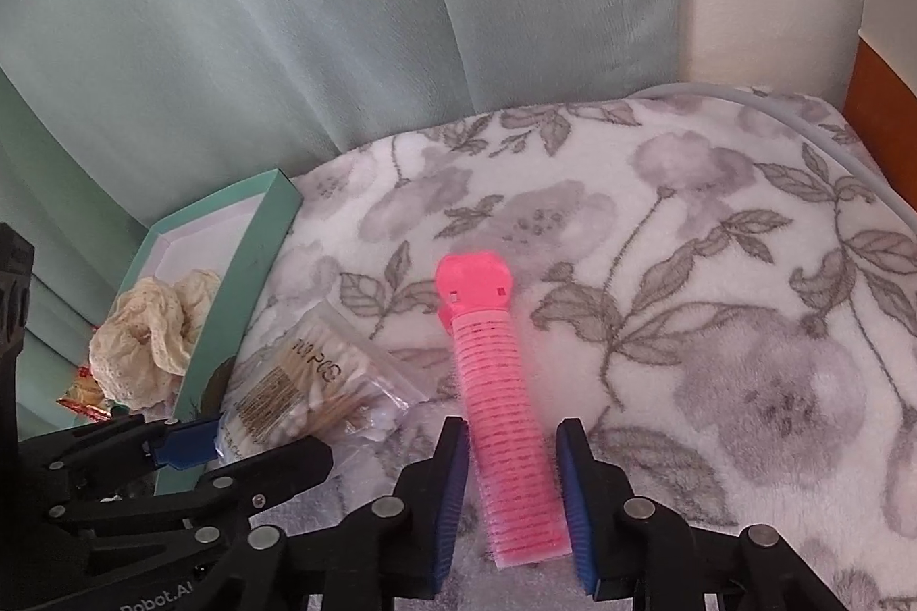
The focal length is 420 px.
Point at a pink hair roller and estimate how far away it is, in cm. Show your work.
Pixel: (517, 479)
Opposite edges: (466, 414), (530, 400)
Span in pixels = √((530 - 466)² + (414 - 400)²) = 66 px
Physical span ≈ 2.0 cm
Depth = focal length × physical span / span in pixels = 420 × 2.0 / 66 = 12.7 cm
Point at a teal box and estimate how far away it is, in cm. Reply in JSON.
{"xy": [231, 232], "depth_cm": 27.2}
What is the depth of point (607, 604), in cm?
10.5
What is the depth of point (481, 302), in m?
0.146
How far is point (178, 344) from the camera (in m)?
0.182
